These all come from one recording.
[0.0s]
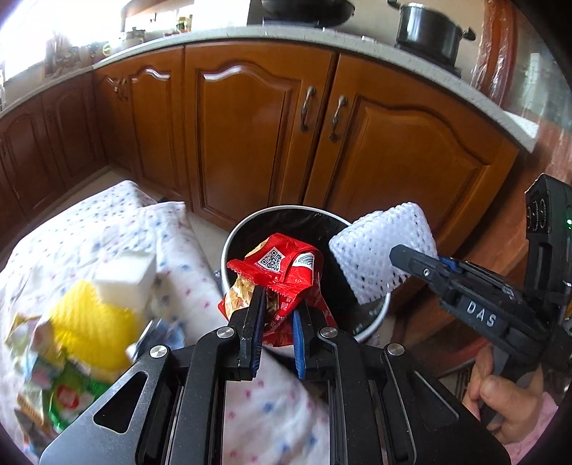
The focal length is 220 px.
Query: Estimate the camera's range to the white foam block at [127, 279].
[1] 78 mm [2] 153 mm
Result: [2]
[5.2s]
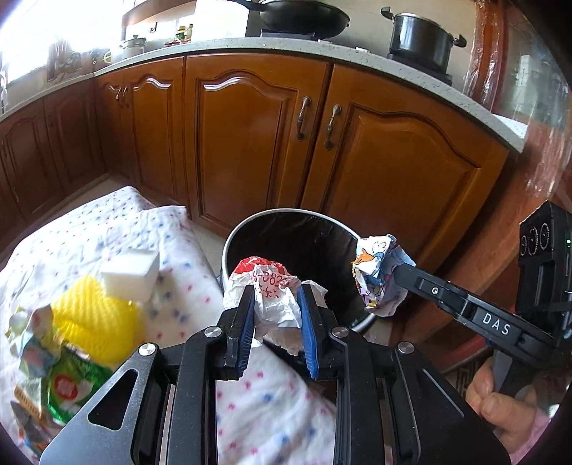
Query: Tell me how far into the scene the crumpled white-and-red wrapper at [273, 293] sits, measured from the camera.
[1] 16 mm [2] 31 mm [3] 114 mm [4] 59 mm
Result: [3]
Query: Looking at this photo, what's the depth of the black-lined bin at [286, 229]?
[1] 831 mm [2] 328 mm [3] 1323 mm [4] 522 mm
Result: [2]
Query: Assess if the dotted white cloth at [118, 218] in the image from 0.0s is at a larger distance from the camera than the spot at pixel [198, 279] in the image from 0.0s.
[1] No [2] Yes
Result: [2]
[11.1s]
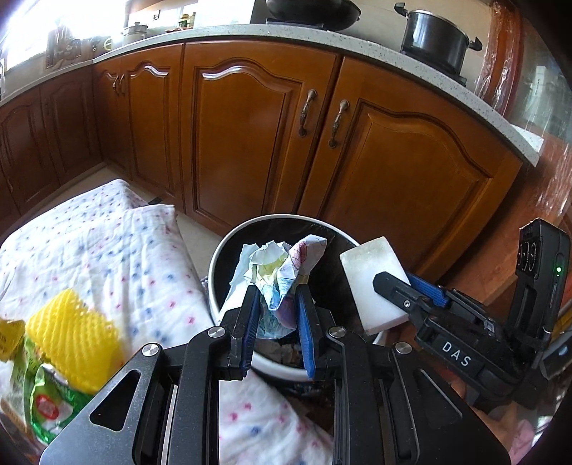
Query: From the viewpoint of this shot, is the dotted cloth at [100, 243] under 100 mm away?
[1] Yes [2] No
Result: [2]
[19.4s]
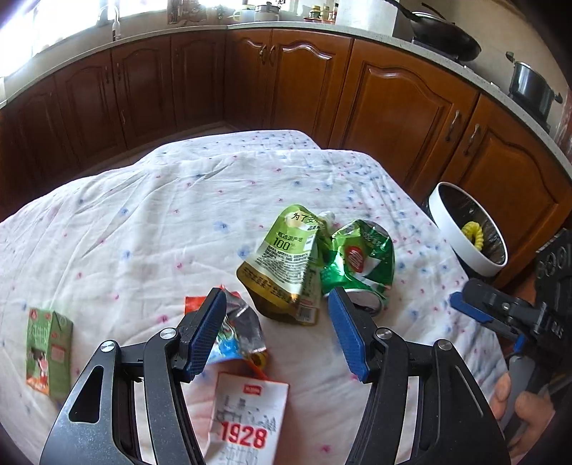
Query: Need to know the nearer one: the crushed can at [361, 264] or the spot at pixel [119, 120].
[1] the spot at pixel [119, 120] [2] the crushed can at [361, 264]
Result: [2]
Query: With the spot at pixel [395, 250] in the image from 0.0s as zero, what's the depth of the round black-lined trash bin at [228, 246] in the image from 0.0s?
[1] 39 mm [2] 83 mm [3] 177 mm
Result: [2]
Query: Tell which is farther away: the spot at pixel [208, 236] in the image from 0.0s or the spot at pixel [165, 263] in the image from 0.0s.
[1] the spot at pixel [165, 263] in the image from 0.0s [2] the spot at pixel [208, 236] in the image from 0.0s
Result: [2]
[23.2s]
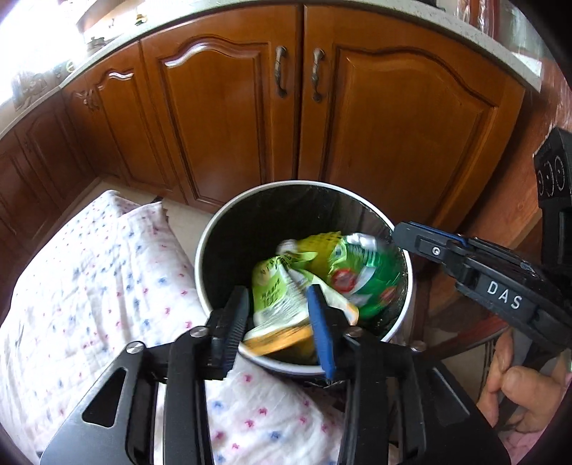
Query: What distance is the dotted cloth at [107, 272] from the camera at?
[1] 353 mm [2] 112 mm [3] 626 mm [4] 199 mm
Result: [4]
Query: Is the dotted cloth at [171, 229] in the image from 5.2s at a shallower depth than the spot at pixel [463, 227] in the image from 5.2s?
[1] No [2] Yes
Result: [2]
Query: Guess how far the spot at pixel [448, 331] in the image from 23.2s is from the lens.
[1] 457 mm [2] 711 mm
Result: [1]
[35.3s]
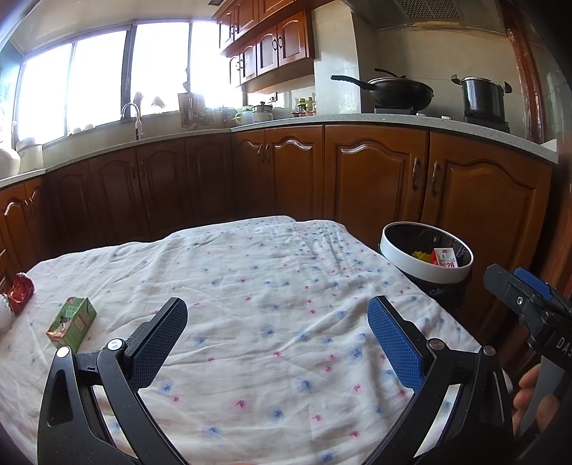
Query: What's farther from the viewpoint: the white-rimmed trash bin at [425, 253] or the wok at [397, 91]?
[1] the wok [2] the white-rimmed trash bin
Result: [1]
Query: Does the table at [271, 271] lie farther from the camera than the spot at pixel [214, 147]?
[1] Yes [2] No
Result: [2]
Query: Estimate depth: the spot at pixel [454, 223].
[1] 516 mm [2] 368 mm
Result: [1]
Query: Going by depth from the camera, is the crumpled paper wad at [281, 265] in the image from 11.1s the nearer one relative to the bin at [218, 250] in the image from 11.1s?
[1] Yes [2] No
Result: [1]
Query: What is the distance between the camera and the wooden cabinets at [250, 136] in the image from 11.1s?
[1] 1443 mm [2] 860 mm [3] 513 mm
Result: [3]
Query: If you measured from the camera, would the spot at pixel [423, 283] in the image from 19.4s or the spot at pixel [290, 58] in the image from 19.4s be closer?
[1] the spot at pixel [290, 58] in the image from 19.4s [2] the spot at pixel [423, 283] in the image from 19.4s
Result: [2]
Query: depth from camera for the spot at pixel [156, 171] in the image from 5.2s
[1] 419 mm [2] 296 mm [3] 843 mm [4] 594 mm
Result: [3]
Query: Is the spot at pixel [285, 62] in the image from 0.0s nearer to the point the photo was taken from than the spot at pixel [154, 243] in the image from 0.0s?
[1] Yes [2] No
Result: [2]
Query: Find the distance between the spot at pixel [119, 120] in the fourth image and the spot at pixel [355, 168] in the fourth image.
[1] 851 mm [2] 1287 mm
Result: [2]
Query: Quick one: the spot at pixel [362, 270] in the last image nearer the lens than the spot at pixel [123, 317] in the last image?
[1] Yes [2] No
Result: [2]
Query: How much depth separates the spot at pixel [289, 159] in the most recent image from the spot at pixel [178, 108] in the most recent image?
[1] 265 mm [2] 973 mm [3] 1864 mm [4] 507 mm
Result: [4]
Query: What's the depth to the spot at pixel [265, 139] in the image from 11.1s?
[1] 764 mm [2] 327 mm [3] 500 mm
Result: [3]
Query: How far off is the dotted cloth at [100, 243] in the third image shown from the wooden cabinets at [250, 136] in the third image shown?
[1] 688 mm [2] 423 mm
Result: [2]
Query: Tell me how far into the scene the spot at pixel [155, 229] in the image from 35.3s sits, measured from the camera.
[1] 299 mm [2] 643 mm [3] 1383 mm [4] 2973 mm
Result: [3]
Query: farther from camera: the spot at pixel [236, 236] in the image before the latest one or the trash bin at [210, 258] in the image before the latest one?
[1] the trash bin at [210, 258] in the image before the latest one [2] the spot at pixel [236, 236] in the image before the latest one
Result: [2]
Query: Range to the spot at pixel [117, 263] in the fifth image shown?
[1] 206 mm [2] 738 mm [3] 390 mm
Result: [1]
